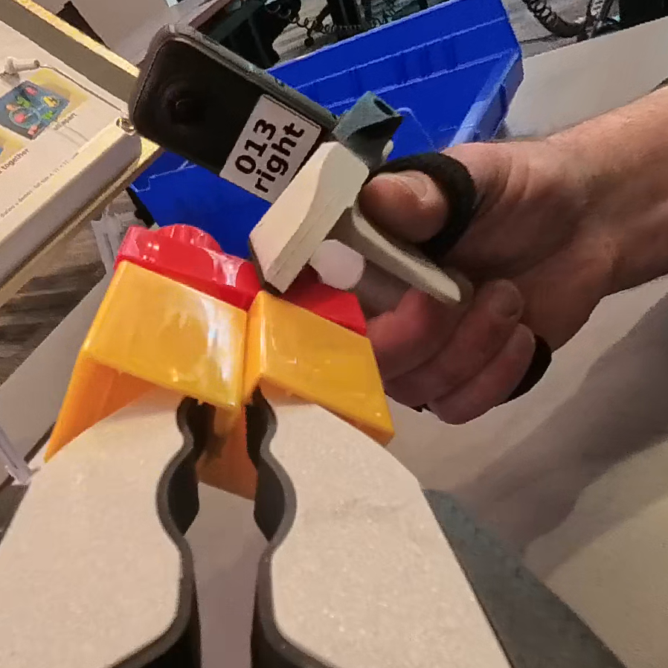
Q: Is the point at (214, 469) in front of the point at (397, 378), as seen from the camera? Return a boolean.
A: True
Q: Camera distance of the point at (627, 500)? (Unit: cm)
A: 27.0
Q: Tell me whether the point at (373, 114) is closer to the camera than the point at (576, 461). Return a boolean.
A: True
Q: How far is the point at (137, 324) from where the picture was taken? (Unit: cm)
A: 11.8
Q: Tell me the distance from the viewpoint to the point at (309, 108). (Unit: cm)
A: 27.3
